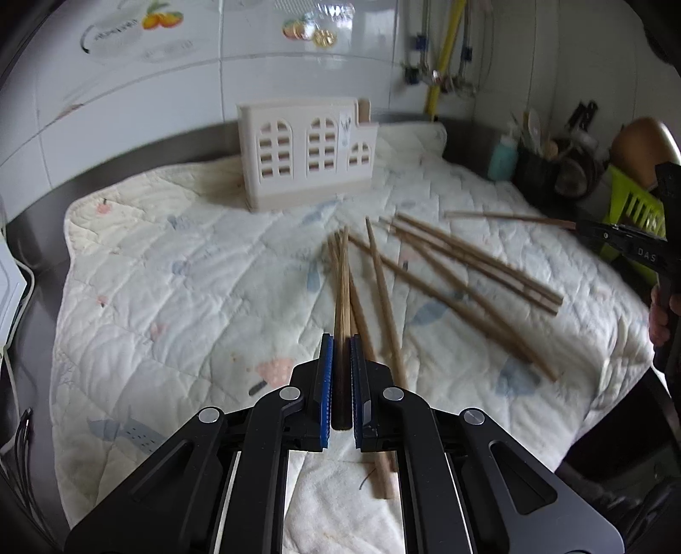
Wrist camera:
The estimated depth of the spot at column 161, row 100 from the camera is 25.0 centimetres.
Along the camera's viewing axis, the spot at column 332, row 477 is 11.6 centimetres out.
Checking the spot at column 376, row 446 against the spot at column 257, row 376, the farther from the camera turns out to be the spot at column 257, row 376.
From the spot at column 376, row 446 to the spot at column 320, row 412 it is 1.9 centimetres.
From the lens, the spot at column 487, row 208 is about 38.2 centimetres away.
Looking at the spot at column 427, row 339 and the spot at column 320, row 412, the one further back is the spot at column 427, row 339.
